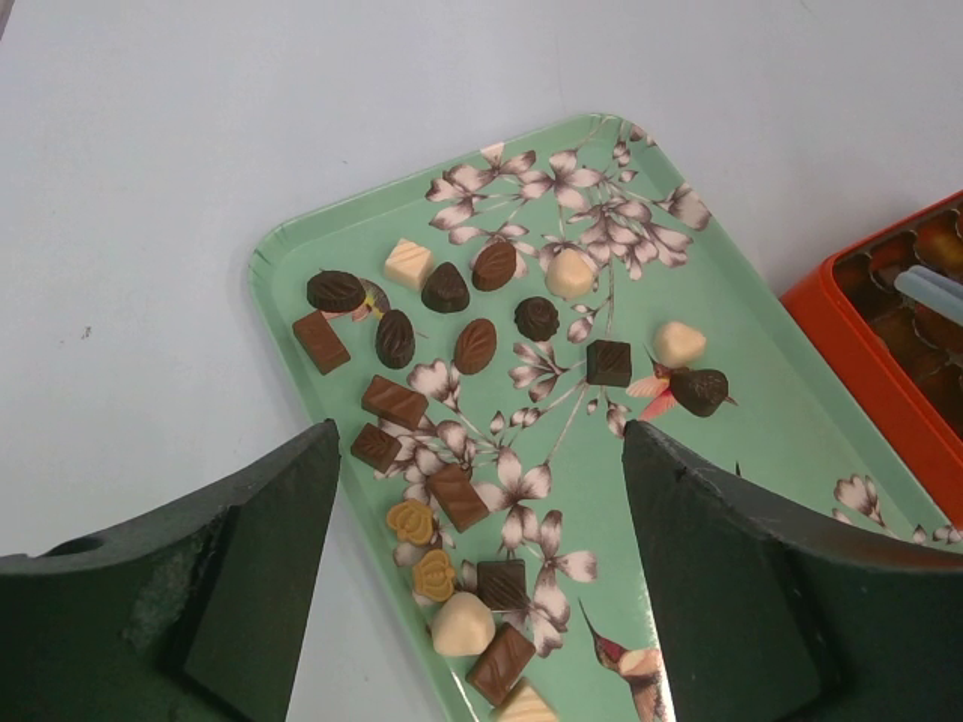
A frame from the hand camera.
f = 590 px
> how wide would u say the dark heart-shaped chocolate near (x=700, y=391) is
3.2 cm
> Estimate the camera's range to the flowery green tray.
43.2 cm
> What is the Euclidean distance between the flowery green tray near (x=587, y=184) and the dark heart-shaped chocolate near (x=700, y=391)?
17.6 cm
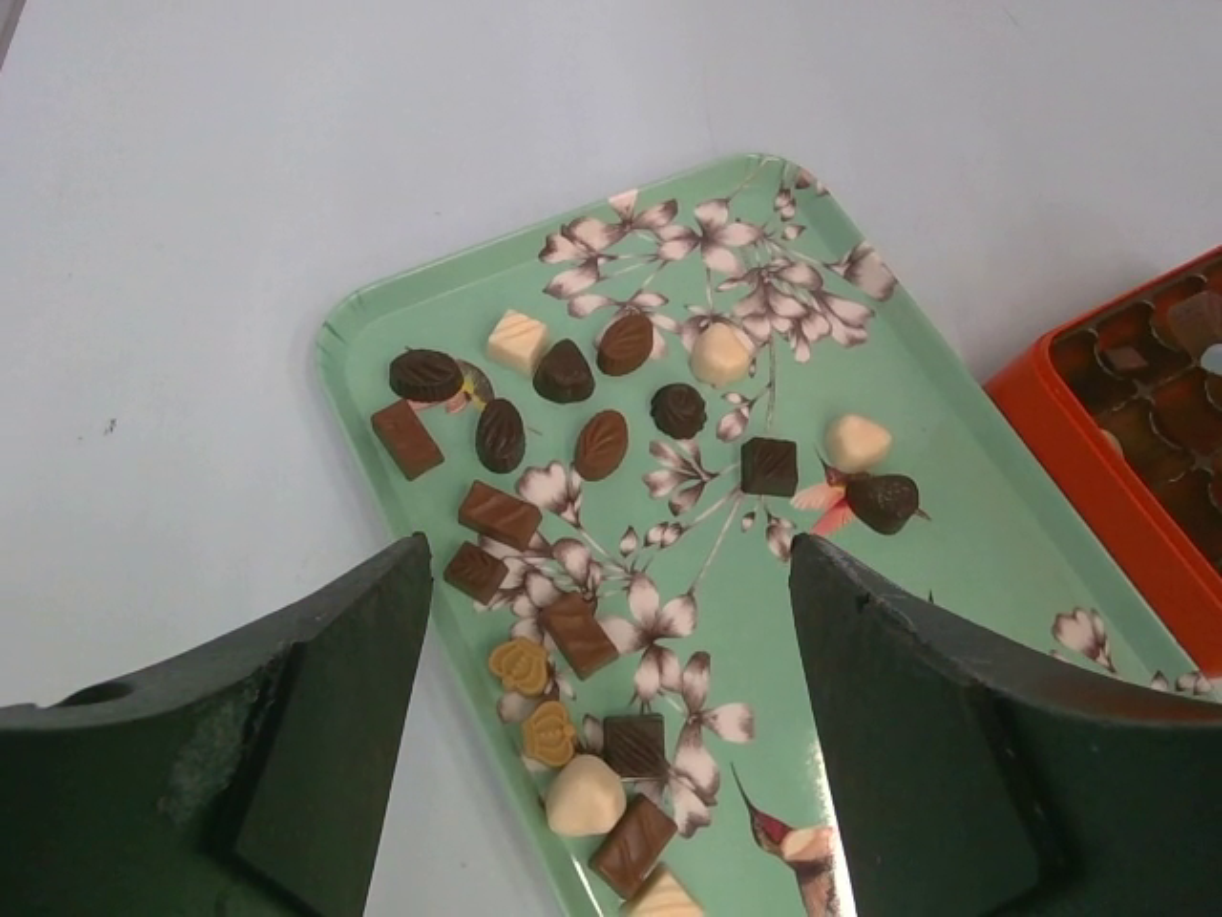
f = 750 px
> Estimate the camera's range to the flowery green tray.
43.7 cm
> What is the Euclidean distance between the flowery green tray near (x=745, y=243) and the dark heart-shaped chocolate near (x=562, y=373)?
14.8 cm
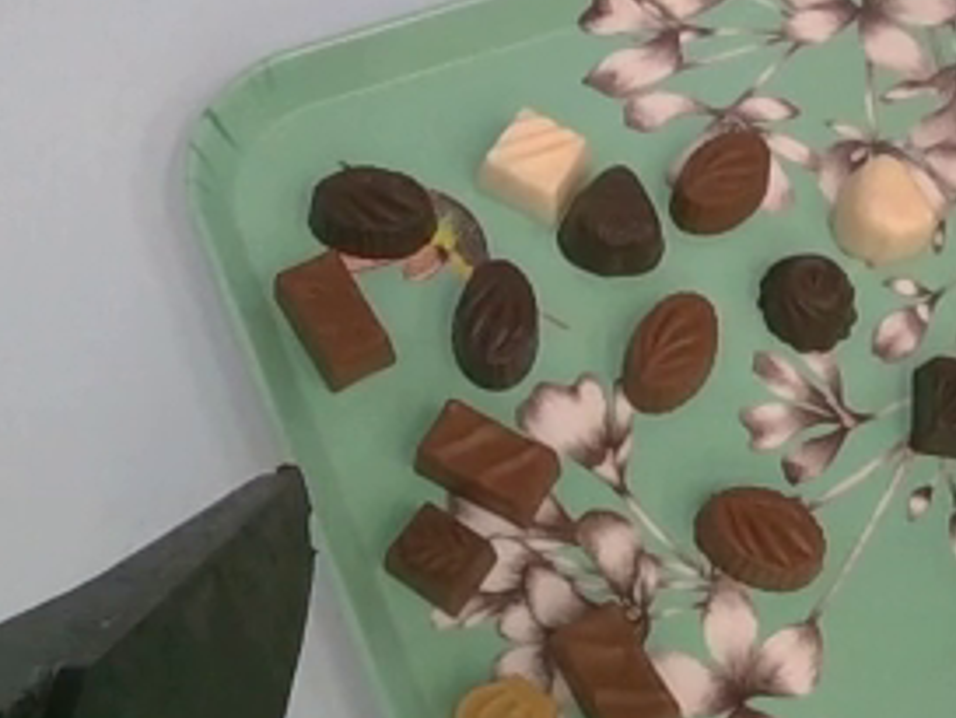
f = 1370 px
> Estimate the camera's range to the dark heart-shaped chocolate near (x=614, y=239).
39.2 cm
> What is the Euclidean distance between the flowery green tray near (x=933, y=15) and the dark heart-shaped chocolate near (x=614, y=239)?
15.1 cm
